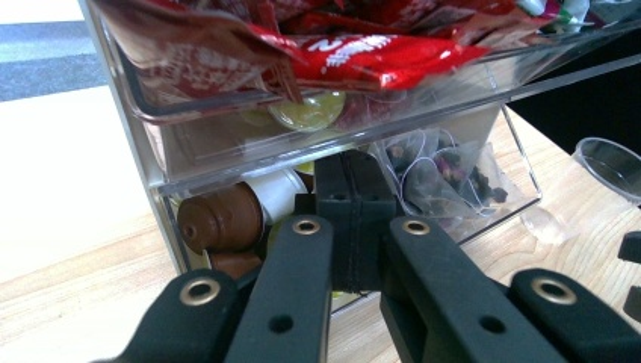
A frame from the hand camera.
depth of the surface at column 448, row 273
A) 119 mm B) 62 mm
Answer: B)
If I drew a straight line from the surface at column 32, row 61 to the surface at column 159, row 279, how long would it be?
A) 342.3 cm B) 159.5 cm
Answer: B)
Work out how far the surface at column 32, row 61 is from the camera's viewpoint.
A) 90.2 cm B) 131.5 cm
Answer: B)
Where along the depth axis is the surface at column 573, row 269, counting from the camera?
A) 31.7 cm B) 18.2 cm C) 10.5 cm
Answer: A)
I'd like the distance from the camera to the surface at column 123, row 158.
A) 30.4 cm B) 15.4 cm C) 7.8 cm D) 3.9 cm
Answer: A)
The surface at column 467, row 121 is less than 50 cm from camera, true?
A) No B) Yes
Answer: B)
